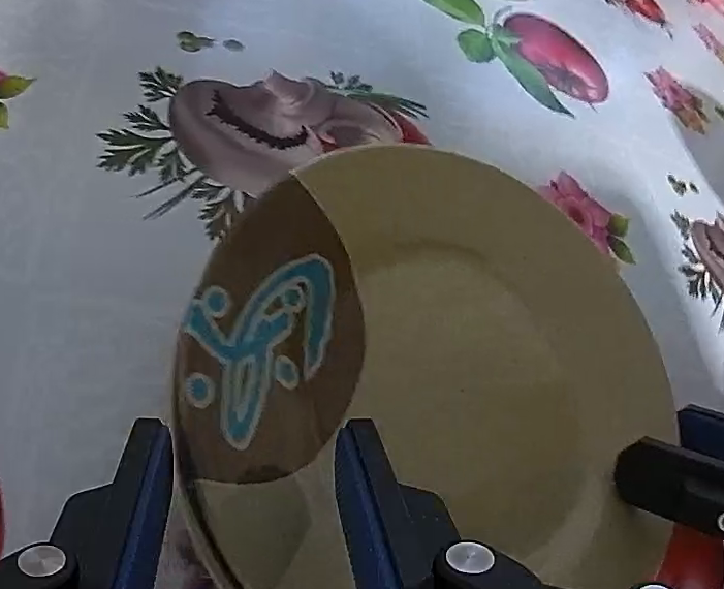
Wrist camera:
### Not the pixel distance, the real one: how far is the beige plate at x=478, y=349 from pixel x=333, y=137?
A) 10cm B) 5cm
A

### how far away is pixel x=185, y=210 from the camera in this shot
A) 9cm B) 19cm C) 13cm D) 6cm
B

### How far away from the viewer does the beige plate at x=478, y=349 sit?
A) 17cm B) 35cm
A

